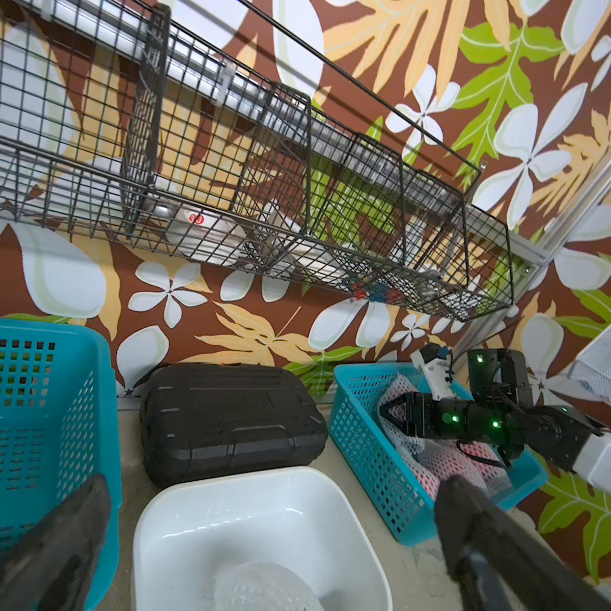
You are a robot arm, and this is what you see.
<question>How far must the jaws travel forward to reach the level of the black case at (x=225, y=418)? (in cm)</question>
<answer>Around 25.4 centimetres.</answer>
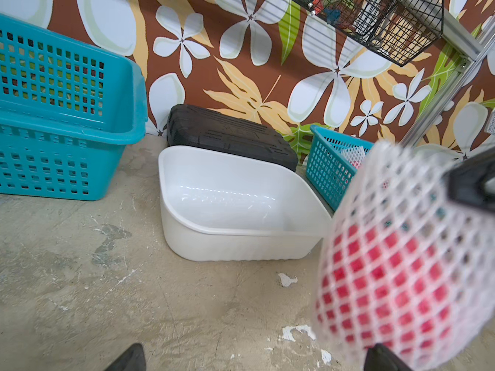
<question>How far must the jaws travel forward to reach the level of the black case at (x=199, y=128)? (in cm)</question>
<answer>Around 37.0 centimetres.</answer>
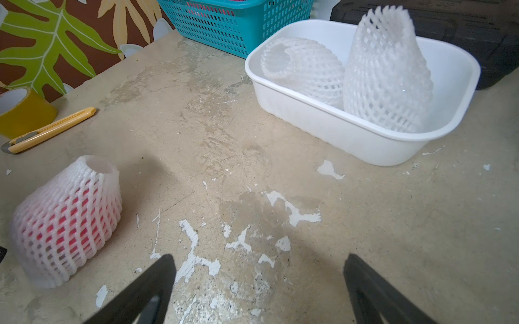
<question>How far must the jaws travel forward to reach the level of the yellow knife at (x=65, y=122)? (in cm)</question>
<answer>Around 26.6 centimetres.</answer>
